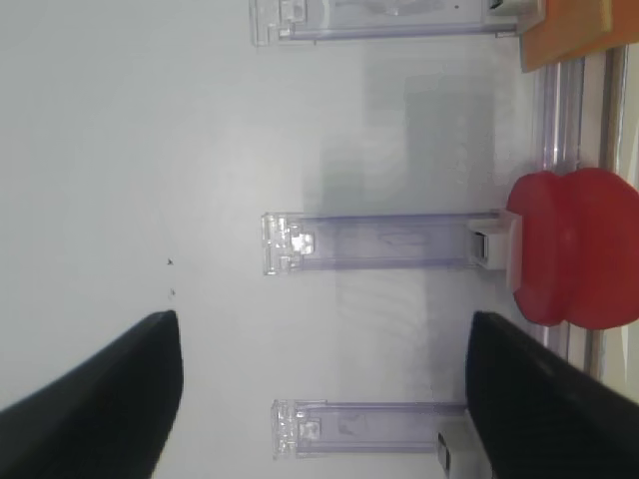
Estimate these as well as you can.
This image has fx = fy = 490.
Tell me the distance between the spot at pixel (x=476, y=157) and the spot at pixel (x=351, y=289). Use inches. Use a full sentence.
The distance from the spot at pixel (x=476, y=157) to the spot at pixel (x=351, y=289) is 4 in.
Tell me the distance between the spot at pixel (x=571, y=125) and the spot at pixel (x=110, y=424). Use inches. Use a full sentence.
The distance from the spot at pixel (x=571, y=125) to the spot at pixel (x=110, y=424) is 11 in.
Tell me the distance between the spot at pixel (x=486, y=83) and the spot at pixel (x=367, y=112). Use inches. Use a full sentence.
The distance from the spot at pixel (x=486, y=83) to the spot at pixel (x=367, y=112) is 3 in.
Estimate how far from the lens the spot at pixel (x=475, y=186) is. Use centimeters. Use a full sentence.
The estimated depth of the spot at pixel (x=475, y=186) from the camera is 30 cm.
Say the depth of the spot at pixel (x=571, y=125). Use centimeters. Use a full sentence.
From the viewpoint of this photo, the spot at pixel (x=571, y=125) is 29 cm away.
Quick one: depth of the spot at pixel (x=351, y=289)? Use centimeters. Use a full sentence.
From where the picture was taken, the spot at pixel (x=351, y=289) is about 31 cm away.
